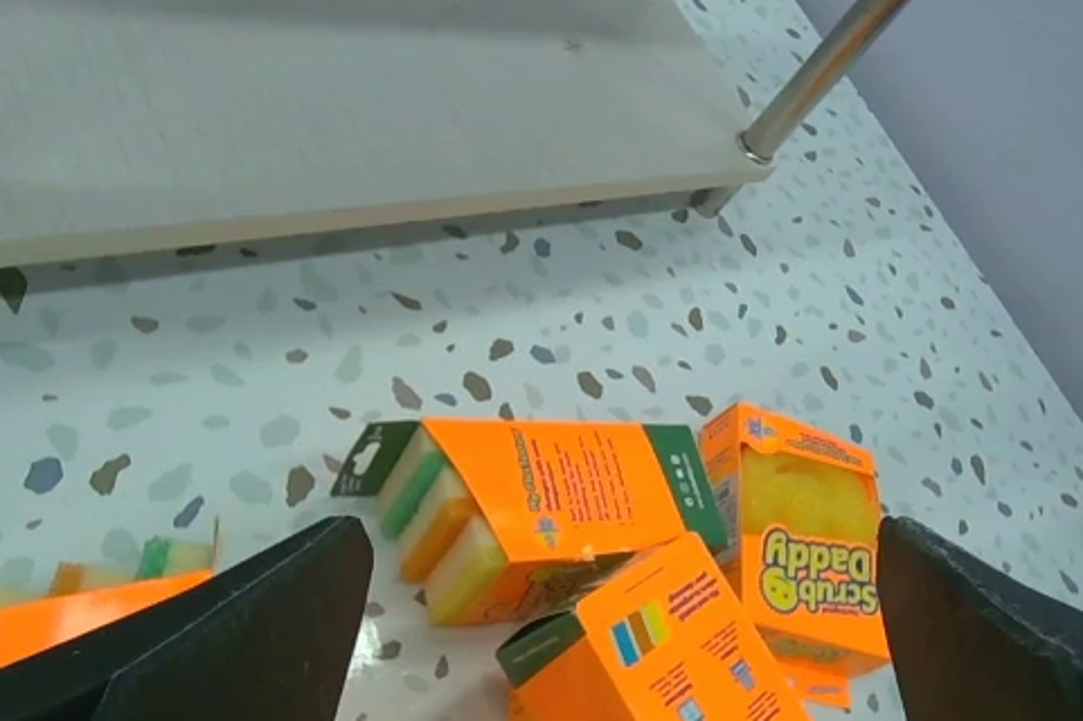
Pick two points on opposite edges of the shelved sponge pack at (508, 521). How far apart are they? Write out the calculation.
Actual size ≈ 15.6 cm
Edge pixels: (379, 521), (721, 521)
Size in pixels = 721 - 379 = 342 px
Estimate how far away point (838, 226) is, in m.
0.75
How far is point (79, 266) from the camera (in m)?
0.39
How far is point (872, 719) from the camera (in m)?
0.50
